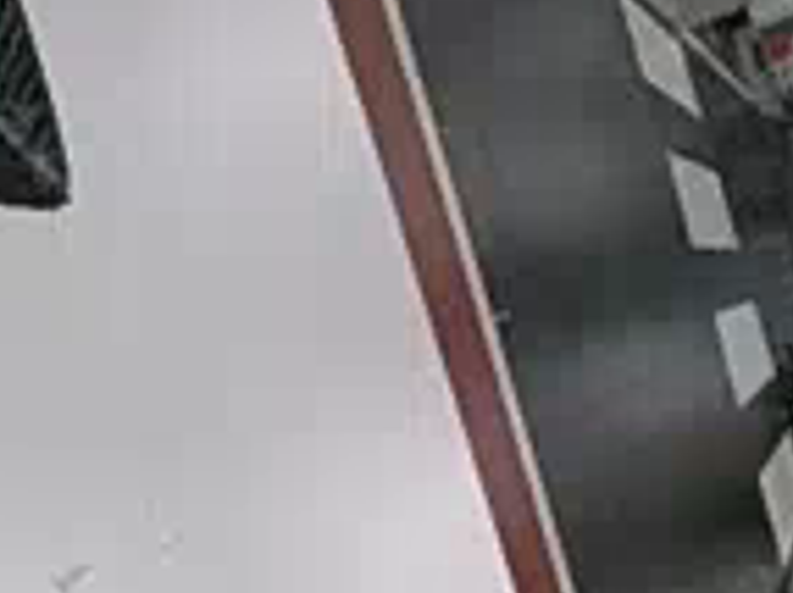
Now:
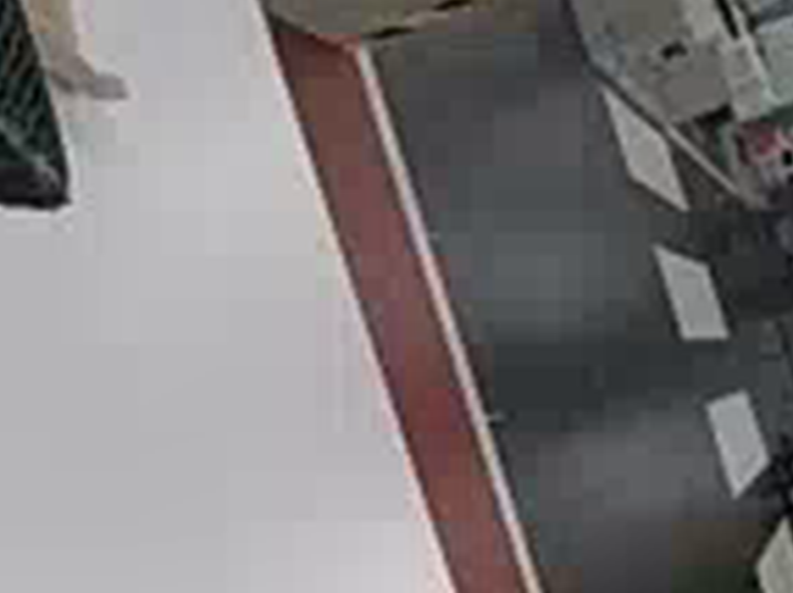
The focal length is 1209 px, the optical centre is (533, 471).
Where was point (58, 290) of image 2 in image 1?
[101, 122]
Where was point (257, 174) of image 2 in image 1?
[285, 28]
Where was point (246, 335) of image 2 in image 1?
[276, 182]
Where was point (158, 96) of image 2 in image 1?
out of view
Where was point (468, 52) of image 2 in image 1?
out of view
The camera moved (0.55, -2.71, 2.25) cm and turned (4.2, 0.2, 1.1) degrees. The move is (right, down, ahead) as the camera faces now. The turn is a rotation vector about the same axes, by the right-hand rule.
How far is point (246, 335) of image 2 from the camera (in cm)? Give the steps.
Same point in image 1: (276, 182)
Lens distortion: small
Without the rotation = (276, 182) rotated by (-4.2, -0.2, -1.1) degrees = (271, 279)
Disparity in y = 279 - 335 = -56 px
Pixels from centre = 279 - 471 = -192 px
Depth = (focal length * move down - pixels from centre * move ahead) / disparity = (1209 * (-2.71) - (-192) * 2.25) / (-56) = (-3276.39 - (-432)) / (-56) = -2844.39 / (-56) = 50.8 cm
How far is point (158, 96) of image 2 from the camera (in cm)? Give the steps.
Same point in image 1: out of view, so can't triangulate
Depth by eye: about 49.1 cm
